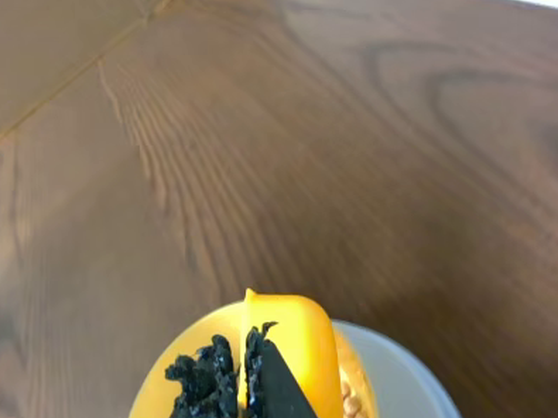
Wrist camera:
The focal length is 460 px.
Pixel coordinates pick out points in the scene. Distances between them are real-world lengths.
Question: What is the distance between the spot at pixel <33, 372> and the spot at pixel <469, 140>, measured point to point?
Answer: 40.2 cm

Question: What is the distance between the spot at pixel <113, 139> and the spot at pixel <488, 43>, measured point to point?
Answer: 43.7 cm

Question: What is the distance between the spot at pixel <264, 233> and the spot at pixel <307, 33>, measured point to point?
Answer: 27.6 cm

